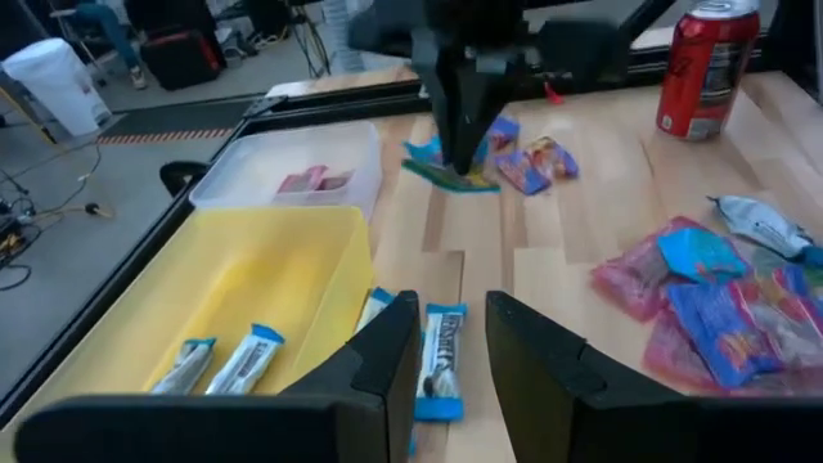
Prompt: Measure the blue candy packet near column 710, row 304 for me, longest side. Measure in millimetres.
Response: about 67 mm

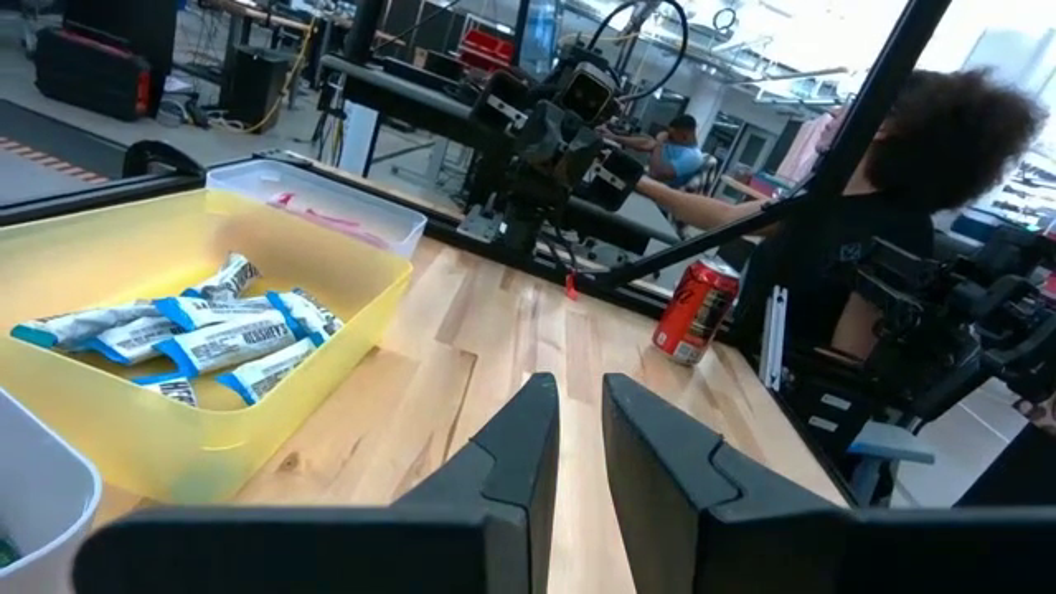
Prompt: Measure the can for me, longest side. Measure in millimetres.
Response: about 127 mm

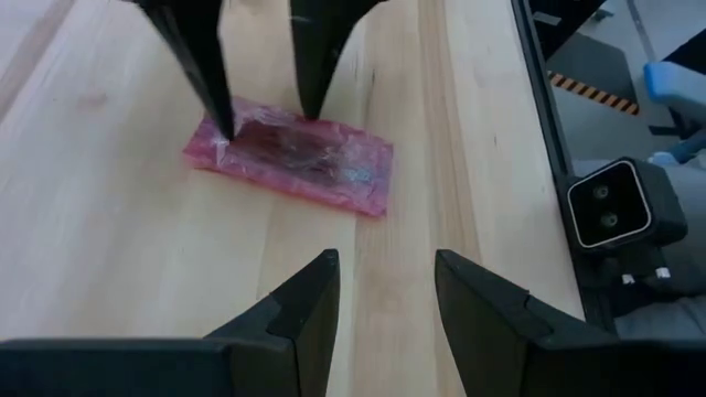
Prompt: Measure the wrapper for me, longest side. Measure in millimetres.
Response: about 111 mm

